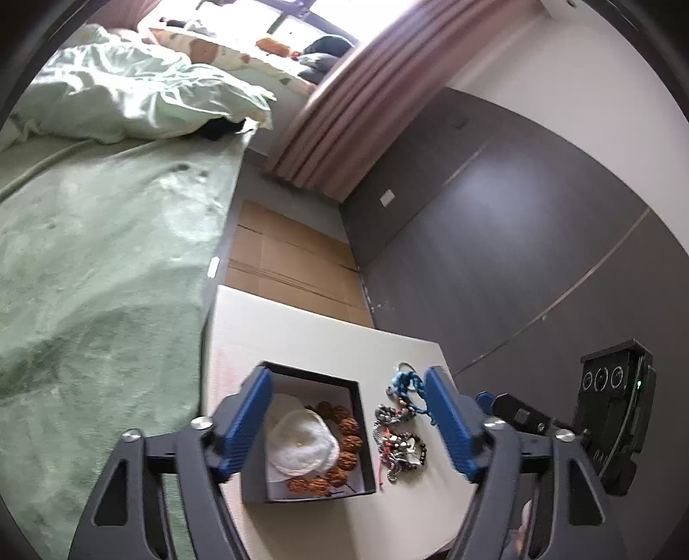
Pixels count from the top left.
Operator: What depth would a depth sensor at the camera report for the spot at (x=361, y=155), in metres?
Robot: 1.49 meters.
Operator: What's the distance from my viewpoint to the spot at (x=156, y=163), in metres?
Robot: 0.33 meters.
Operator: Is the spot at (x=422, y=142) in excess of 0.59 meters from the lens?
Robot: Yes.
